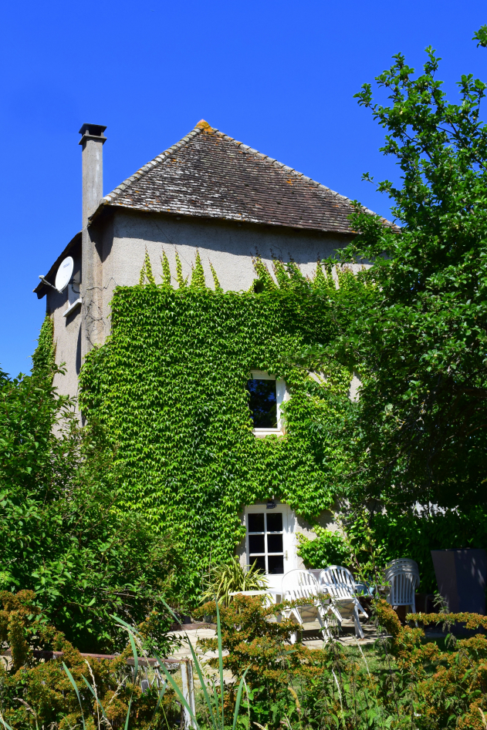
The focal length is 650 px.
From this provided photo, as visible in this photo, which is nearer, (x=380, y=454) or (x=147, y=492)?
(x=380, y=454)

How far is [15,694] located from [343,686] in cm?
173

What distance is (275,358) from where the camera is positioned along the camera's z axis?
1306 cm

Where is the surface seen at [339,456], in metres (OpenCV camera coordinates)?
(1.89, 1.80, 12.81)

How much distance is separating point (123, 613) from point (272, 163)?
43.8ft

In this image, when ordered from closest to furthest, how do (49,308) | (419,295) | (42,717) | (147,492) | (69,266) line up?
(42,717)
(419,295)
(147,492)
(69,266)
(49,308)

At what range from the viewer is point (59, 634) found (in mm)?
3619

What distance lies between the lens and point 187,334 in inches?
486

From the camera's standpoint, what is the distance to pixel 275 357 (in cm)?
1307

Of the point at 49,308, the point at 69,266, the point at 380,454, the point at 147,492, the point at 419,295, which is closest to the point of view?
the point at 419,295

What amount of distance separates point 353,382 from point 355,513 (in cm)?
529

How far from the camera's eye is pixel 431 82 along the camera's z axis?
316 inches

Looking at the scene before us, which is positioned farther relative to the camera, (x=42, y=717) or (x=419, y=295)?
(x=419, y=295)

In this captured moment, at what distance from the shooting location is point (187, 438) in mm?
11811

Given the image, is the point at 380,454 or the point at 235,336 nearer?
the point at 380,454

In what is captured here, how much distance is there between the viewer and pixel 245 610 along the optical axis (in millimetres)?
3752

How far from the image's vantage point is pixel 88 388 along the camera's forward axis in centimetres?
1180

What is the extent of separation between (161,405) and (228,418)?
129 centimetres

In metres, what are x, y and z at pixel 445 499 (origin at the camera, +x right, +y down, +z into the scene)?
(3.15, 2.11, 10.23)

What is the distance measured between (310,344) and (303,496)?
10.4ft

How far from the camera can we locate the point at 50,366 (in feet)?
18.7

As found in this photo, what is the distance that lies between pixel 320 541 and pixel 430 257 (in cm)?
676

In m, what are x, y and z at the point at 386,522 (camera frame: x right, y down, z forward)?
(2.57, 2.84, 11.78)
